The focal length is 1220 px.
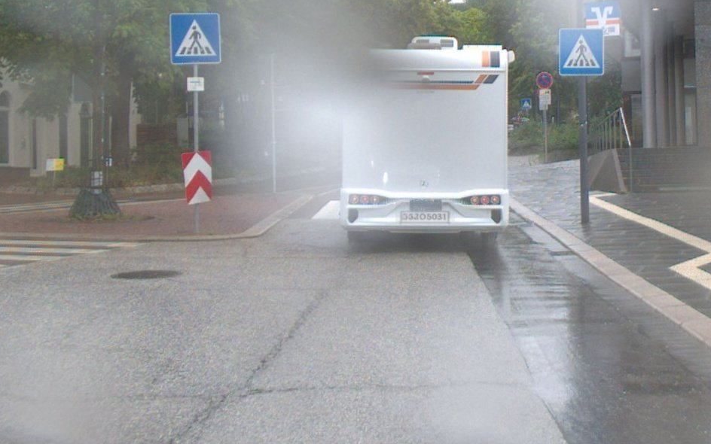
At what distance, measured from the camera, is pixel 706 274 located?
12579 millimetres

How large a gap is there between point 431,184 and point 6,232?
7872mm

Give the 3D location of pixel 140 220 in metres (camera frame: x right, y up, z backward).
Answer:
(-3.72, 0.03, -21.70)

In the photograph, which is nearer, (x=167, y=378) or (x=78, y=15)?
(x=167, y=378)

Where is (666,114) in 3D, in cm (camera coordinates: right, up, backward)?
(1118, 366, -4276)

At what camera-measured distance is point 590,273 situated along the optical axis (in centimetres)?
1366

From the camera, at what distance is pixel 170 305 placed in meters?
11.5

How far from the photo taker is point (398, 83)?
15776 mm

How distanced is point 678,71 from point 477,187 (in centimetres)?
3762

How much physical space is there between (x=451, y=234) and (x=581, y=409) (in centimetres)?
583

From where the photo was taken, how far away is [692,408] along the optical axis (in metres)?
36.7

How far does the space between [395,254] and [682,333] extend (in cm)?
690

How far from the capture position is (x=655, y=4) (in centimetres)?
4036

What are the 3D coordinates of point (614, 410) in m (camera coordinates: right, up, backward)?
(4.28, -2.99, -20.06)

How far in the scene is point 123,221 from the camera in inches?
852

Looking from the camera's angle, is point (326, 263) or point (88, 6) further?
point (88, 6)

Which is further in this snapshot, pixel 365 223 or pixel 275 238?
pixel 275 238

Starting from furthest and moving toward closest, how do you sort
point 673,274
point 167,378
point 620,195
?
1. point 620,195
2. point 673,274
3. point 167,378

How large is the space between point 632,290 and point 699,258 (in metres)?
2.30

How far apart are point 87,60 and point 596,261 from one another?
10.7m

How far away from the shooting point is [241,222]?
2114 centimetres

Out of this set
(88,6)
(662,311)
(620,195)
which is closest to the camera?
(662,311)

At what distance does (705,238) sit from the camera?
53.4 ft
